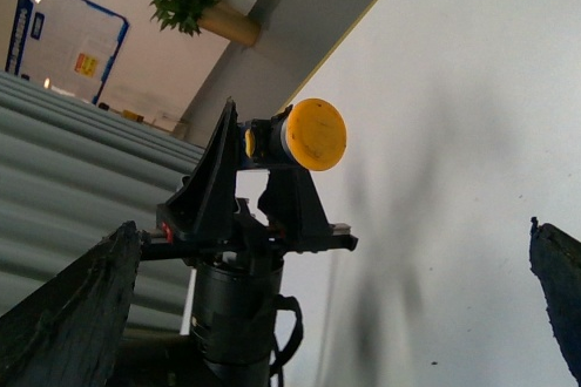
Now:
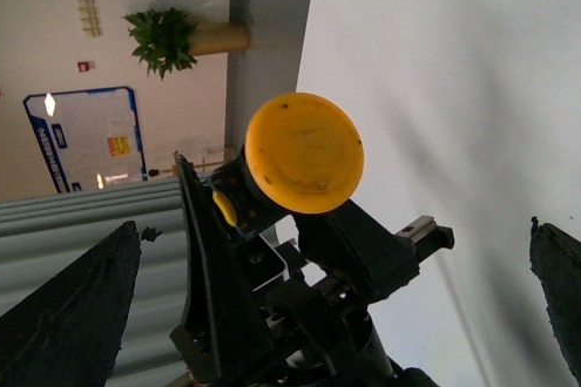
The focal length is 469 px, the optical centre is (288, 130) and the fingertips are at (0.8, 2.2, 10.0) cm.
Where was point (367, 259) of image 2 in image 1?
[305, 221]
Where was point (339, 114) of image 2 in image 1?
[343, 126]
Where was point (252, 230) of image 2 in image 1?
[258, 163]
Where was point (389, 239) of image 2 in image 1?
[323, 218]
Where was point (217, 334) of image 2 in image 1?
[205, 210]
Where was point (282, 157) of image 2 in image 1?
[306, 129]
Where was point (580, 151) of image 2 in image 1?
[456, 231]
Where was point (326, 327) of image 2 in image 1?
[260, 245]
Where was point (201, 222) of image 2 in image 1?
[226, 143]
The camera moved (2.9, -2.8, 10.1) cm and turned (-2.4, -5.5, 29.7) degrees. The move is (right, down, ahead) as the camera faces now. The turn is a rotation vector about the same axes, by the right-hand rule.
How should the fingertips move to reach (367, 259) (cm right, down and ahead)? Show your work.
Same point in image 1: (305, 221)
Lens distortion: small
Corrected for the turn = (305, 221) rotated by (2.4, 5.5, -29.7) degrees = (386, 171)
Parallax in y = 171 - 259 = -88 px
Pixels from centre = 171 - 130 = 41 px
Depth = (focal length · move down - pixels from centre · move ahead) / parallax = (469 · (-2.8) - 41 · 10.1) / (-88) = (-1313.2 - 414.1) / (-88) = -1727.3 / (-88) = 19.6 cm
Right of the camera = (x - centre x) · depth / focal length = (367 - 288) · 19.6 / 469 = 3.3 cm
Down from the camera = (y - centre y) · depth / focal length = (259 - 130) · 19.6 / 469 = 5.4 cm
From the fingertips = (right, down, depth) - fingertips = (3.3, 5.4, 19.6) - (0.8, 2.2, 10.0) = (2.5, 3.2, 9.6) cm
Between the fingers? no
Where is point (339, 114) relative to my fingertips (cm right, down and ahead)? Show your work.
Same point in image 1: (343, 126)
Lens distortion: small
Corrected for the turn = (343, 126) rotated by (2.4, 5.5, -29.7) degrees = (373, 68)
Parallax in y = 68 - 114 = -46 px
Pixels from centre = 68 - 130 = -62 px
Depth = (focal length · move down - pixels from centre · move ahead) / parallax = (469 · (-2.8) - (-62) · 10.1) / (-46) = (-1313.2 - (-626.2)) / (-46) = -687 / (-46) = 14.9 cm
Right of the camera = (x - centre x) · depth / focal length = (339 - 288) · 14.9 / 469 = 1.6 cm
Down from the camera = (y - centre y) · depth / focal length = (114 - 130) · 14.9 / 469 = -0.5 cm
From the fingertips = (right, down, depth) - fingertips = (1.6, -0.5, 14.9) - (0.8, 2.2, 10.0) = (0.8, -2.7, 4.9) cm
Between the fingers? no
